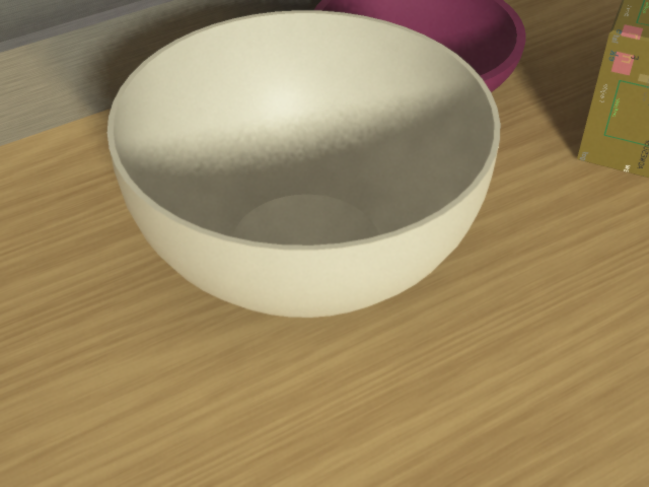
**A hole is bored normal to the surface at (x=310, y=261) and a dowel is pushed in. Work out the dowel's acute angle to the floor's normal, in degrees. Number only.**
89

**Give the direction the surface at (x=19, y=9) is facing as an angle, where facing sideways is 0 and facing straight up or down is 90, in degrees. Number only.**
90

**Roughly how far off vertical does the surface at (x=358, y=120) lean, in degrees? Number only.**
35

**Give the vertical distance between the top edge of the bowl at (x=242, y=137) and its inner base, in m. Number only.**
0.054

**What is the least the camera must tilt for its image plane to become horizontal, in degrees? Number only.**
45

